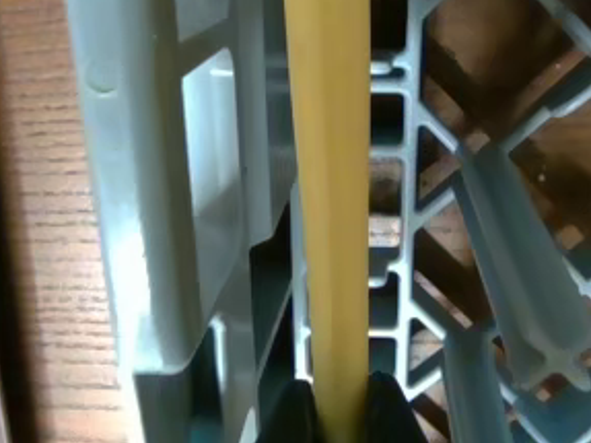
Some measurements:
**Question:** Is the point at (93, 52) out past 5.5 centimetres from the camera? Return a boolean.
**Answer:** True

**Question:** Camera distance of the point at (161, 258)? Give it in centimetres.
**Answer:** 8.3 centimetres.

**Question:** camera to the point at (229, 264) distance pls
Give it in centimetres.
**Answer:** 11.2 centimetres.

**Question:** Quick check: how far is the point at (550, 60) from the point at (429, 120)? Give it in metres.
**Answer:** 0.036 metres.

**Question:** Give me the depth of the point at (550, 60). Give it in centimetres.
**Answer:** 16.2 centimetres.

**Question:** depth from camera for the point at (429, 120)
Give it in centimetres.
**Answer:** 15.6 centimetres.

